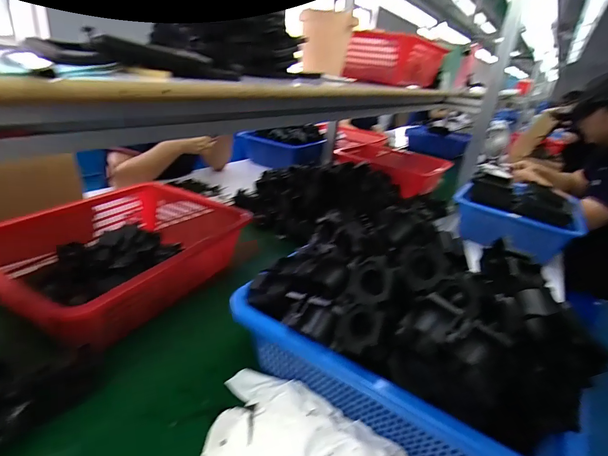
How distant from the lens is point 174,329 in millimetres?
578

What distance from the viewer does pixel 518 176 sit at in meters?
1.397

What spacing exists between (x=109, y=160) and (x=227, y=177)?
433 mm

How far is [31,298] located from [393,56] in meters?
0.894

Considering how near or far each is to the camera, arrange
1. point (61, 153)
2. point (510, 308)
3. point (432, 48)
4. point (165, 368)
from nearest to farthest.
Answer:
point (510, 308)
point (165, 368)
point (61, 153)
point (432, 48)

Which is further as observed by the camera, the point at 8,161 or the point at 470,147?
the point at 470,147

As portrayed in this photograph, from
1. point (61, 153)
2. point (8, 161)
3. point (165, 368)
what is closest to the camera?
point (165, 368)

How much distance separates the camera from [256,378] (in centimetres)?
48.7

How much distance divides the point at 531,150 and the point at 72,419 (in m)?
1.932

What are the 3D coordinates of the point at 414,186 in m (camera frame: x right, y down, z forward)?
(0.423, -0.158, 1.352)

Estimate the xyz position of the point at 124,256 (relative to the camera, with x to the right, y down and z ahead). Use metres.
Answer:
(-0.317, 0.050, 0.624)

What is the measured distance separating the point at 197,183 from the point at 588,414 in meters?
1.606

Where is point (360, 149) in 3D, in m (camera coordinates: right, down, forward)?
(0.255, -0.353, 1.584)

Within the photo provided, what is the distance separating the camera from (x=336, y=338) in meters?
0.379

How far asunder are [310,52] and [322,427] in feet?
2.417

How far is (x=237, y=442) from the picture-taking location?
39.5cm

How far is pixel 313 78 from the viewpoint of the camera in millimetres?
744

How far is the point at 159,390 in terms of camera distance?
54.0 cm

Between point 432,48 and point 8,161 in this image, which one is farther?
point 432,48

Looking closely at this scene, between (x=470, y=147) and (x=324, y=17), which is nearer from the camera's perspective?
(x=324, y=17)

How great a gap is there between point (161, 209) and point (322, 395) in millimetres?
571

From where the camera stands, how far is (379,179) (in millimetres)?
1039

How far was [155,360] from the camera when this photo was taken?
0.550m
